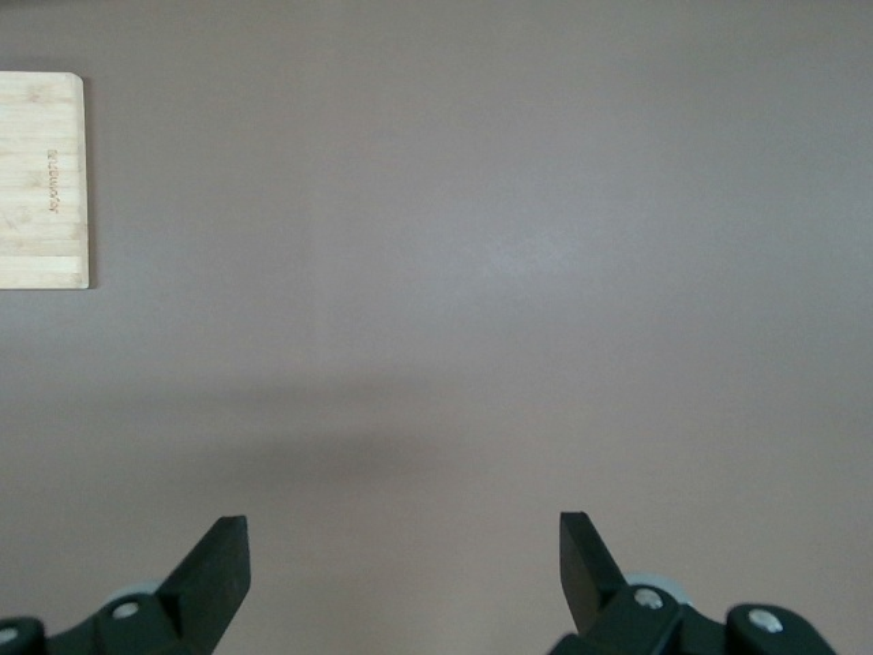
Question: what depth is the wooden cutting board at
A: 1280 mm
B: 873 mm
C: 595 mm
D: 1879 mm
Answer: C: 595 mm

